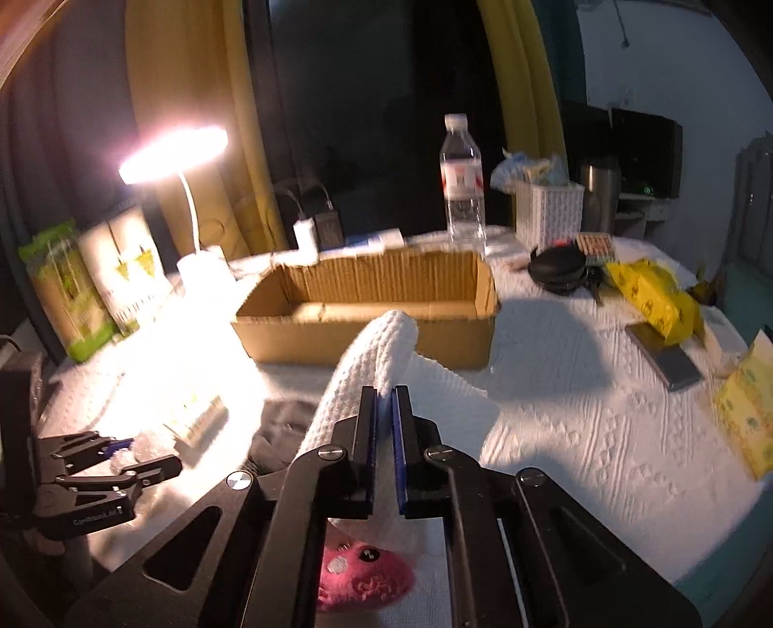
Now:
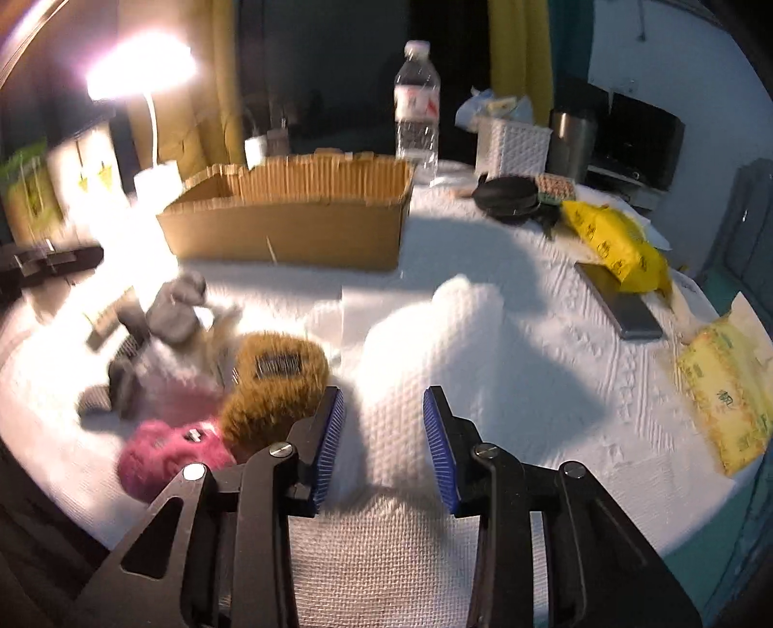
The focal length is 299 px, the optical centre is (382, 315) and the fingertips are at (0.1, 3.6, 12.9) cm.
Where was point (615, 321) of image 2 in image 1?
[663, 377]
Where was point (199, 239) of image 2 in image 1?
[283, 348]
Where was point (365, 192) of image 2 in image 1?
[436, 283]
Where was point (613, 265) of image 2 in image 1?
[656, 322]
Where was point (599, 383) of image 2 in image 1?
[657, 436]
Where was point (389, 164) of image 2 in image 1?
[458, 255]
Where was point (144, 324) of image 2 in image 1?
[270, 456]
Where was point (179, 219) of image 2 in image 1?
[259, 329]
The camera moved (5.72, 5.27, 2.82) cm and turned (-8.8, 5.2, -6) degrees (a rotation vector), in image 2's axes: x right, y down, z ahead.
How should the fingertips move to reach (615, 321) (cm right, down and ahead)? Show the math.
In image 1: (663, 377)
Lens distortion: too large to triangulate
Depth by eye ~ 19.3 cm
Right of the camera ~ 19.5 cm
Down from the camera ~ 0.5 cm
From the fingertips = (right, down, depth) - fingertips = (19.5, 0.5, 19.3) - (0.1, 3.6, 12.9) = (19.4, -3.1, 6.4) cm
Is that point where the fingertips would close? no
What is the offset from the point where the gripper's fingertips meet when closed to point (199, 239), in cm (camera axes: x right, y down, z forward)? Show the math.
In image 1: (283, 348)
Lens distortion: too large to triangulate
Depth by eye ~ 25.0 cm
Right of the camera ~ -18.2 cm
Down from the camera ~ -7.6 cm
From the fingertips = (right, down, depth) - fingertips = (-18.2, -7.6, 25.0) - (0.1, 3.6, 12.9) = (-18.3, -11.2, 12.1) cm
Is that point where the fingertips would close? no
